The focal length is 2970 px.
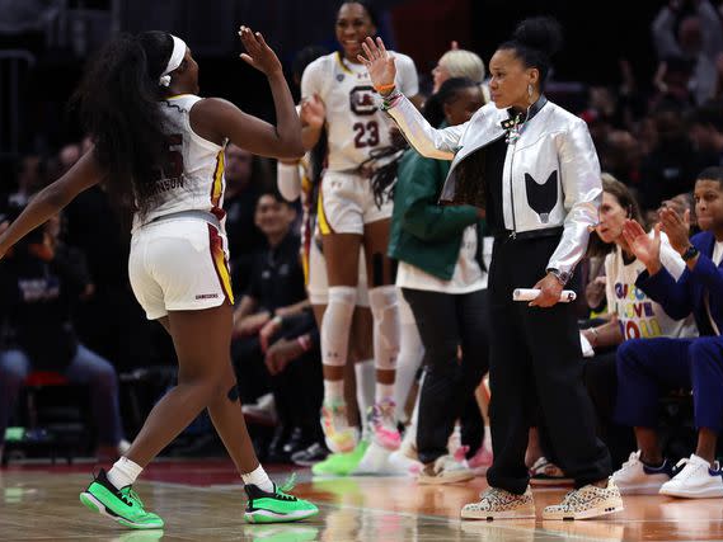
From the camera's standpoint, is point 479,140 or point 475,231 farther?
point 475,231

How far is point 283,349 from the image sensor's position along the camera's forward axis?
19.4m

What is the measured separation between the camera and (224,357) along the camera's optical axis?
1179 centimetres

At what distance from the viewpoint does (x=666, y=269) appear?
14280 mm

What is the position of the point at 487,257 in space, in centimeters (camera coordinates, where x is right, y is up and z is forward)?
(68, 8, 1611)

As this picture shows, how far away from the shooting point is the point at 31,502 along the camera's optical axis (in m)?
13.9

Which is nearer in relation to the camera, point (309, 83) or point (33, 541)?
point (33, 541)

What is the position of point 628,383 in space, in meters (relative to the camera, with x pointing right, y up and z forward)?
(1.31, -0.56, 14.59)

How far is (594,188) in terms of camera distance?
11.7m

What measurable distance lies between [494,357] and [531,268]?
1.73 ft

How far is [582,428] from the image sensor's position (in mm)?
11742

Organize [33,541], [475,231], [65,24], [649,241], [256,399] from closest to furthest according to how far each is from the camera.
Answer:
[33,541] < [649,241] < [475,231] < [256,399] < [65,24]

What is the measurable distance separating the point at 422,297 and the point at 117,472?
4301 mm

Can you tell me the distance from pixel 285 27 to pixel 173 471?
842cm

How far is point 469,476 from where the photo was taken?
615 inches

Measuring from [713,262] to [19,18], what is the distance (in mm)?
13492

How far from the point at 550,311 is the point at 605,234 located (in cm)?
271

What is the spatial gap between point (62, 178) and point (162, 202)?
0.49 meters

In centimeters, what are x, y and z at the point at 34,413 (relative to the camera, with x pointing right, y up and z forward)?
(-231, -101, 2103)

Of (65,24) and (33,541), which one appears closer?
(33,541)

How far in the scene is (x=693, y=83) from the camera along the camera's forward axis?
26.2 metres

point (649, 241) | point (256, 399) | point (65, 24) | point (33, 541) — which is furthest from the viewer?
point (65, 24)

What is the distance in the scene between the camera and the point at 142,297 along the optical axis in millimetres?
11883
